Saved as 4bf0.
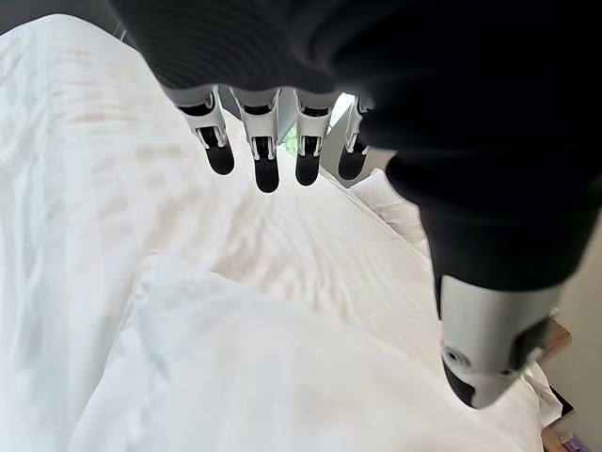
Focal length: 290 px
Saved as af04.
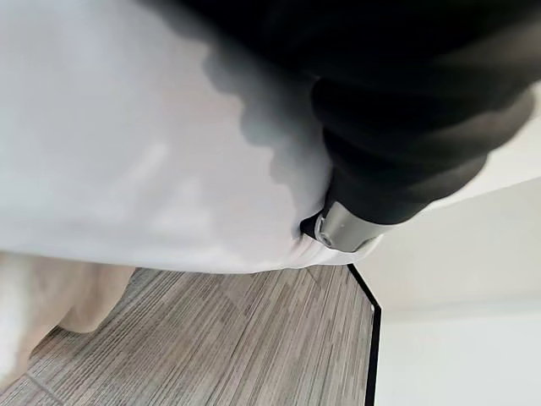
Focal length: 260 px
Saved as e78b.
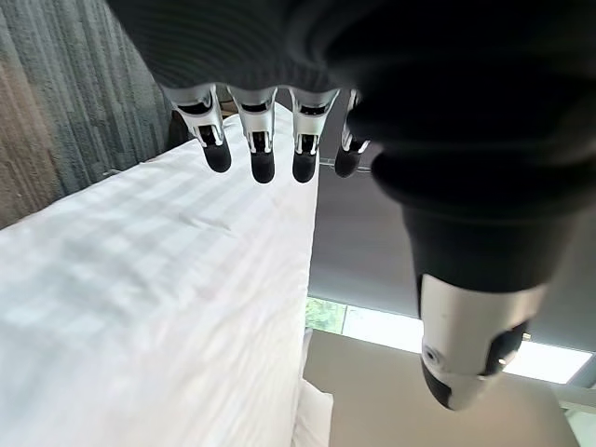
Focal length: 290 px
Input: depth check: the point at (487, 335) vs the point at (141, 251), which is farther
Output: point at (141, 251)
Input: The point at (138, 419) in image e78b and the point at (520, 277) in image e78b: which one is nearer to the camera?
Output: point at (520, 277) in image e78b
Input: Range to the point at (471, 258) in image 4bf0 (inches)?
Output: 2.5
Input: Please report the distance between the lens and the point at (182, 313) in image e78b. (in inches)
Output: 10.4
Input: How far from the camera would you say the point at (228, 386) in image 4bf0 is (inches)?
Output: 7.4
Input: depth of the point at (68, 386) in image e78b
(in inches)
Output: 7.0
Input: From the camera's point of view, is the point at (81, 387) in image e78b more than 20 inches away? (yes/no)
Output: No.
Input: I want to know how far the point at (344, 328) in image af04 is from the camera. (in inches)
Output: 50.8
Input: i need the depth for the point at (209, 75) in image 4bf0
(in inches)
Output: 2.9
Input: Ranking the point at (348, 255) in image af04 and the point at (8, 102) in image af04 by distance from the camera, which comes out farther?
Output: point at (348, 255) in image af04
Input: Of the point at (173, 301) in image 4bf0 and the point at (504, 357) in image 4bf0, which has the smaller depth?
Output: point at (504, 357) in image 4bf0
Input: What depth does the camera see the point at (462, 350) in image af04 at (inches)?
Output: 47.5
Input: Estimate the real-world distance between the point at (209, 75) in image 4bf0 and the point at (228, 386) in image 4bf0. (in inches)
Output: 7.0
